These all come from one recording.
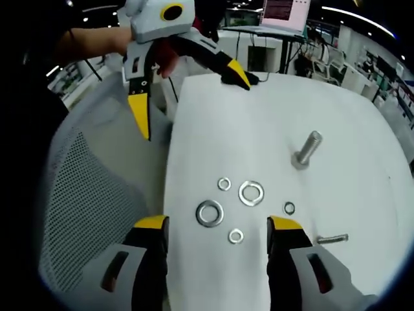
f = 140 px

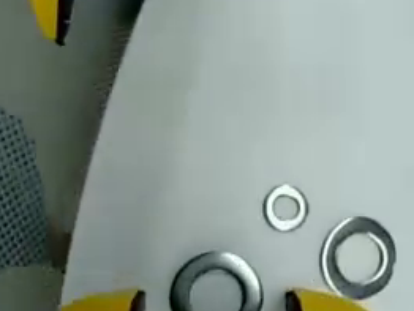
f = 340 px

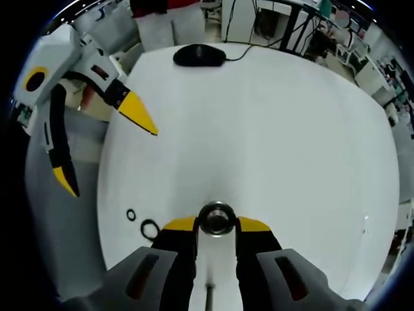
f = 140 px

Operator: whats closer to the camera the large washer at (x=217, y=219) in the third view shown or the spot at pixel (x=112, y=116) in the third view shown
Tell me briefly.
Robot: The large washer at (x=217, y=219) in the third view shown sits closer.
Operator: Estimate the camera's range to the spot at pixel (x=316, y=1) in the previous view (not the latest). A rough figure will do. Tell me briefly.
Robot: That's 180 millimetres.
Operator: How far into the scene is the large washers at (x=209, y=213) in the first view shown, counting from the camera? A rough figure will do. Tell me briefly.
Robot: The depth is 168 millimetres.
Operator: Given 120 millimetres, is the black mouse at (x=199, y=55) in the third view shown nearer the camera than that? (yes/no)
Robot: No.
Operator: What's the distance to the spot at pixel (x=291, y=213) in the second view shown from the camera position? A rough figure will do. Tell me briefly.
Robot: Its depth is about 138 millimetres.
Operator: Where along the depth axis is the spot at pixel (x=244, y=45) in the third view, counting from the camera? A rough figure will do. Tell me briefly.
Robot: It's about 258 millimetres away.
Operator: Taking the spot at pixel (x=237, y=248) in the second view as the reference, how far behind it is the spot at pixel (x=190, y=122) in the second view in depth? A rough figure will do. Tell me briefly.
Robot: The spot at pixel (x=190, y=122) in the second view is 20 millimetres farther back.
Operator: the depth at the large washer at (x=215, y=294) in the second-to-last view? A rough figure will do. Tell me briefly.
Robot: Roughly 127 millimetres.
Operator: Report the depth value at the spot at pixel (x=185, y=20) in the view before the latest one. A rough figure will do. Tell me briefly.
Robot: 175 millimetres or so.
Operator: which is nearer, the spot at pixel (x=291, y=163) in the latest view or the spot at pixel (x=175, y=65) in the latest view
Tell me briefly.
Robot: Looks like the spot at pixel (x=291, y=163) in the latest view.
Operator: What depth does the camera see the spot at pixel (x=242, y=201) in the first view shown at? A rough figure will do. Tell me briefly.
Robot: The camera is 172 millimetres from the spot at pixel (x=242, y=201) in the first view shown.
